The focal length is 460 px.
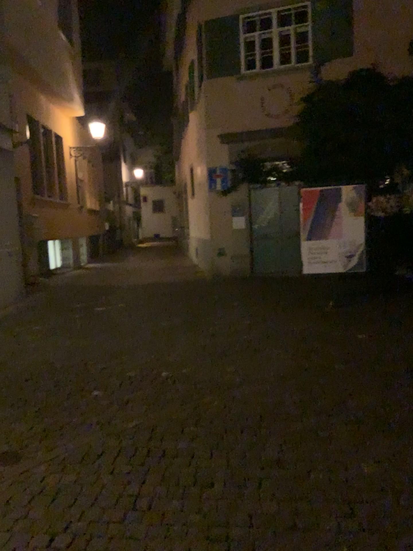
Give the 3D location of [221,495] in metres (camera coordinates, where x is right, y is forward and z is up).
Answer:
(0.09, 2.54, -1.24)

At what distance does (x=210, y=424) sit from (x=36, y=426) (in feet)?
4.17

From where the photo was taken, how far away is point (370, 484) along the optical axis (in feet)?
8.73

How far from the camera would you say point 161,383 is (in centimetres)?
423

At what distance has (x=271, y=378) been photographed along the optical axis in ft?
14.2

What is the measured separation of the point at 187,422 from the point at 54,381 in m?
1.50

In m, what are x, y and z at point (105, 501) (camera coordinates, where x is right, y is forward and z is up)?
(-0.54, 2.48, -1.25)

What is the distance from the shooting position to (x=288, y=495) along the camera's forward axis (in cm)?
255

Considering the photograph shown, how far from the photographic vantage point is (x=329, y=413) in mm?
3592

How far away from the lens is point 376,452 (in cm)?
302

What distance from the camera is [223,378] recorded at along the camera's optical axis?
4.34 metres

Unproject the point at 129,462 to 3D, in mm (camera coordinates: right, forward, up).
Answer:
(-474, 2861, -1196)

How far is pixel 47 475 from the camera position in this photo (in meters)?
2.73

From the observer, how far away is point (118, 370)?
179 inches

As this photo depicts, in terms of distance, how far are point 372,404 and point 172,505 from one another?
79.6 inches
